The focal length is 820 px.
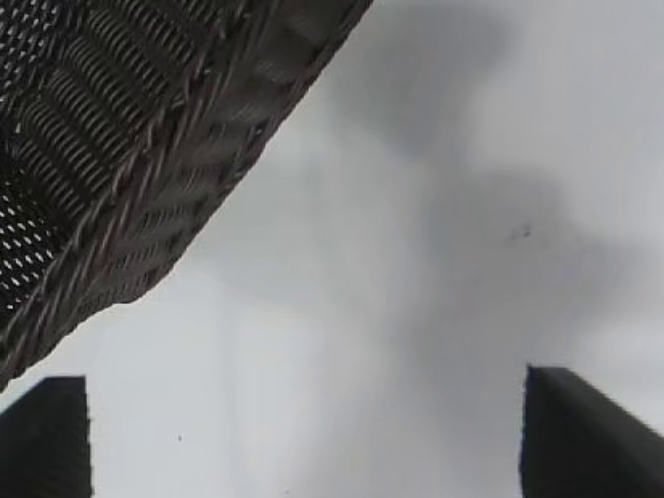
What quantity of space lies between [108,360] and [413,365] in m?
0.154

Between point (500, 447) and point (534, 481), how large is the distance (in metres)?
0.182

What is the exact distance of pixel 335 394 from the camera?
0.328 metres

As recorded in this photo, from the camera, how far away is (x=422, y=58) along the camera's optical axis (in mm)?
329

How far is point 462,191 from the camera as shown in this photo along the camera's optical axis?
314 mm

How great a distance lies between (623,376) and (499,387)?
4.1cm

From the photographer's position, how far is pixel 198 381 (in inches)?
14.17

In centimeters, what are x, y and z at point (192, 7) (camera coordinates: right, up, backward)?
(-6.3, 11.0, -36.9)

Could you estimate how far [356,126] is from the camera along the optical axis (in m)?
0.339

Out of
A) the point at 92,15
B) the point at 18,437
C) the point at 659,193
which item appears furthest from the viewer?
the point at 92,15

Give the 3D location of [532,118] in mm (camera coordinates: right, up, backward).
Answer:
(74, 48, -306)

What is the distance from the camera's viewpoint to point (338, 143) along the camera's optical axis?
0.341 metres

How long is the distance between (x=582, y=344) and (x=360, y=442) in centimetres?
9.1

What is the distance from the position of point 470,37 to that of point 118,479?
0.250m

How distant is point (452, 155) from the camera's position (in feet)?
1.043

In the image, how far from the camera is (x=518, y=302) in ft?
0.984

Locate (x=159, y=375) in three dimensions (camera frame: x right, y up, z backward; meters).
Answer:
(-0.078, -0.057, -0.370)

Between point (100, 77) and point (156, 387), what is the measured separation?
14.9 cm

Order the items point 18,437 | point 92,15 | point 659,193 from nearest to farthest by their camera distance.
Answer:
point 18,437 < point 659,193 < point 92,15

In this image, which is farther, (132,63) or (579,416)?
(132,63)

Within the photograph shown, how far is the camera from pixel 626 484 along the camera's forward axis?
9.2 centimetres

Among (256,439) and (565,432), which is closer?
(565,432)
